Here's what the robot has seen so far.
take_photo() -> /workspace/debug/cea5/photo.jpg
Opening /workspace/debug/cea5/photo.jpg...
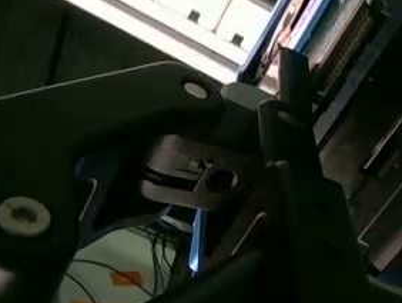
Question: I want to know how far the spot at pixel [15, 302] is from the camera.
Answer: ~7.3 centimeters

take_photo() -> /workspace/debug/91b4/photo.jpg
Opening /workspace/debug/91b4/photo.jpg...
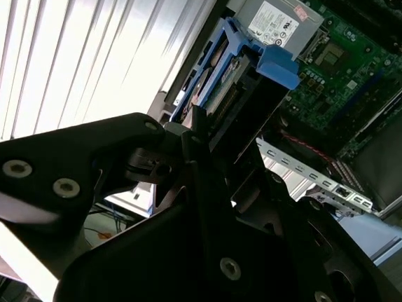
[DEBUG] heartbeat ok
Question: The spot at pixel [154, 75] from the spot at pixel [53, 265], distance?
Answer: ~43.5 centimeters

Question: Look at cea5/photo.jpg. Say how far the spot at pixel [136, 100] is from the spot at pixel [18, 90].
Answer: ~149.5 centimeters

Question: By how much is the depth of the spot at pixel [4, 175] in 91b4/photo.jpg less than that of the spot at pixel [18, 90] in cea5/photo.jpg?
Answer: 145.7 centimeters

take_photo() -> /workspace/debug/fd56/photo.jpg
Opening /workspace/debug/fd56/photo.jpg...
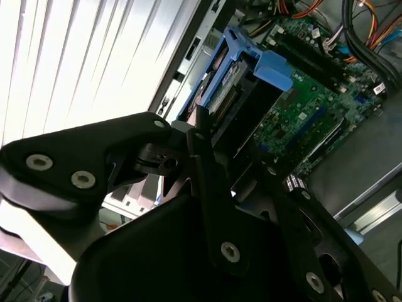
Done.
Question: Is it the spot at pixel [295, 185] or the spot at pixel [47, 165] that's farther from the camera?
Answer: The spot at pixel [295, 185]

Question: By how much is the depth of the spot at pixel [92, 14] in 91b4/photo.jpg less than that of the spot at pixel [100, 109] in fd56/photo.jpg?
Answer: 8.8 centimeters

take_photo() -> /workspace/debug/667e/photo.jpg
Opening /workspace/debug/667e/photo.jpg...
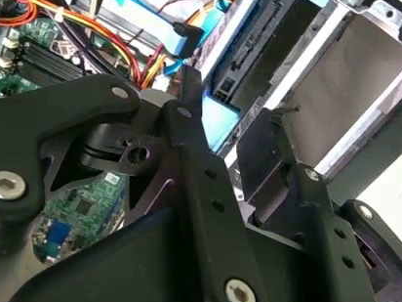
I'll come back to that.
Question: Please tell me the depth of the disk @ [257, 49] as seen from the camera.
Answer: ~19.0 centimeters

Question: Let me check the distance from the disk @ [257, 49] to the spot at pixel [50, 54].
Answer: ~21.6 centimeters

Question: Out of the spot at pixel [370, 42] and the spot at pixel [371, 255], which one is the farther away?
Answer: The spot at pixel [370, 42]

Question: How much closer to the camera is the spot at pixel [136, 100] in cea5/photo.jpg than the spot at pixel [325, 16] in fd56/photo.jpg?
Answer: 28.4 centimeters

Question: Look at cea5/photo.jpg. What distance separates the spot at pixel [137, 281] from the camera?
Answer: ~159.2 centimeters

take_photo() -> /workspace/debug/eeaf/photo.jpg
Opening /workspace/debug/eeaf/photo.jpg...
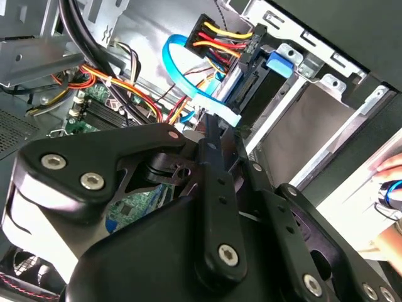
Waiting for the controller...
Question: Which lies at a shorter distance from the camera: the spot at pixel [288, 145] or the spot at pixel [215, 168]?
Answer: The spot at pixel [215, 168]

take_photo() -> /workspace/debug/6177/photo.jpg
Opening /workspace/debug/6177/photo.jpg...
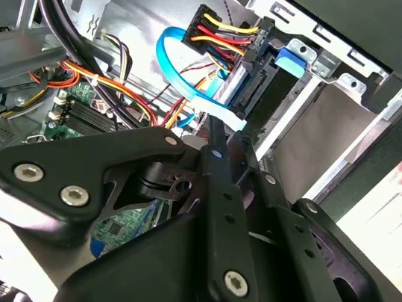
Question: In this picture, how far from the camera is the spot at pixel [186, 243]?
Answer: ~7.6 centimeters

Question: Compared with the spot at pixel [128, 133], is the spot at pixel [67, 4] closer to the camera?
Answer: No

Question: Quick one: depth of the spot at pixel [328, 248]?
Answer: ~10.4 centimeters

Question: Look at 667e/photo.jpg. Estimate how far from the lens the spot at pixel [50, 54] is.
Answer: ~33.1 centimeters

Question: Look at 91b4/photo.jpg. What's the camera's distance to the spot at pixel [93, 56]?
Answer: ~45.5 centimeters

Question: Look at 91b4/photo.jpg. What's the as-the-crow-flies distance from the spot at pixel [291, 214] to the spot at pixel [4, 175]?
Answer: ~8.7 centimeters

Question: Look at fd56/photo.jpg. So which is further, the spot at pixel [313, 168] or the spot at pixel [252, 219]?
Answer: The spot at pixel [313, 168]

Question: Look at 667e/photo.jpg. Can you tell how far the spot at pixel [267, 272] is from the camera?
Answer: ~8.2 centimeters

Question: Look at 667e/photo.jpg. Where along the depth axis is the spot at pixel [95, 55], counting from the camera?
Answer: ~27.3 centimeters

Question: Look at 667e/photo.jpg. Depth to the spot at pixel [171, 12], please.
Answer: ~32.8 centimeters

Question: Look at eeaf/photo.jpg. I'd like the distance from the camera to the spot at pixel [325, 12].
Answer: ~12.9 centimeters

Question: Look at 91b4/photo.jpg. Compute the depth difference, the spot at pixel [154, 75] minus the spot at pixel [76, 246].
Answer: ~39.8 centimeters

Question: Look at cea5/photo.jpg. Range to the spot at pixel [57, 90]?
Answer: ~9.9 centimeters

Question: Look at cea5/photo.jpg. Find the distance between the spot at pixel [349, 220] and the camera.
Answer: ~9.2 centimeters

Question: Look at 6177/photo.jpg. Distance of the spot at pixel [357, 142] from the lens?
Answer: ~17.2 centimeters

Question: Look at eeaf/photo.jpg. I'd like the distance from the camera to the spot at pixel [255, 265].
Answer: ~7.2 centimeters

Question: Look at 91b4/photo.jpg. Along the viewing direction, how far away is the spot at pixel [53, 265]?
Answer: ~6.2 centimeters

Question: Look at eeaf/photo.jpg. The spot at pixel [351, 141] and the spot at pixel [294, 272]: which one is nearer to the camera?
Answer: The spot at pixel [294, 272]

